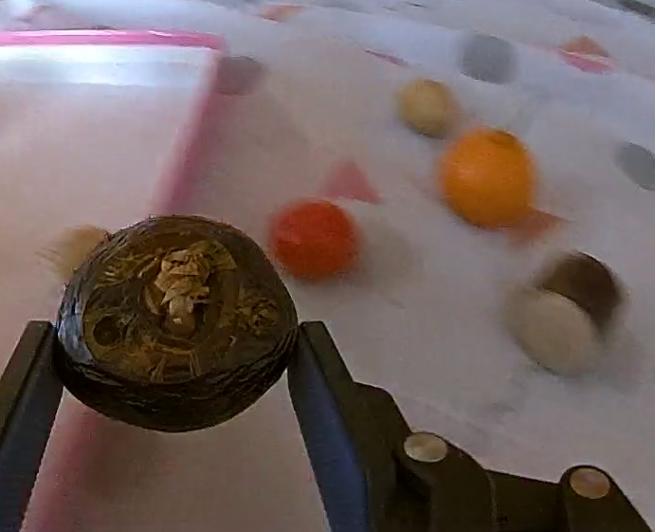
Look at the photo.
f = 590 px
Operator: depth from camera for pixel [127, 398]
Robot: 10.0 centimetres
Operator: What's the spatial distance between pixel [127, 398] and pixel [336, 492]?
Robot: 4.1 centimetres
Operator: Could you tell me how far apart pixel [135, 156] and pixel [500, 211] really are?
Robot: 15.7 centimetres
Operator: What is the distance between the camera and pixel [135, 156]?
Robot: 24.2 centimetres
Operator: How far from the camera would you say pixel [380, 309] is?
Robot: 21.0 centimetres
